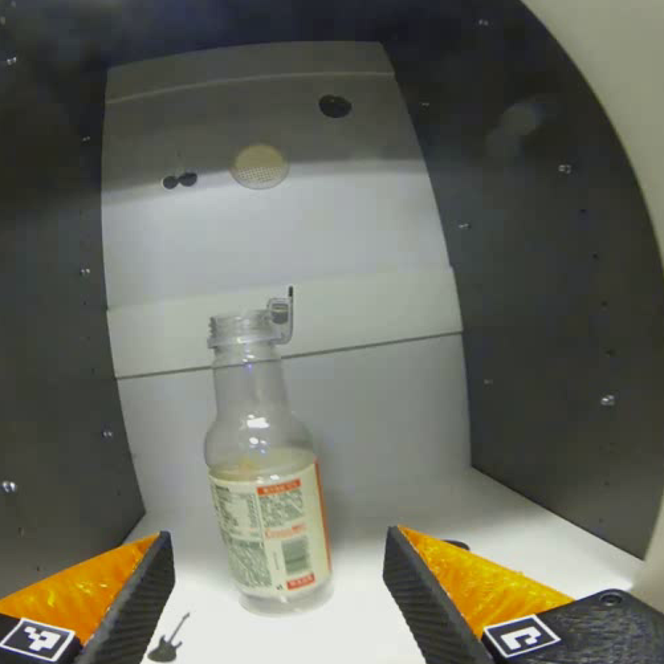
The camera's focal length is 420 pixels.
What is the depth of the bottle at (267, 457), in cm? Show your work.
Actual span ≈ 5.1 cm
Opposite edges: (208, 467), (313, 450)
Span in the image = sqrt((313 - 208)^2 + (467 - 450)^2) = 106 px
Distance = focal length * actual span / span in the image = 420 * 5.1 / 106 = 20.2 cm
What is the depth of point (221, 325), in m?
0.21
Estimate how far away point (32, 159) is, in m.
0.23
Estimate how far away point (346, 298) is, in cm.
36.3
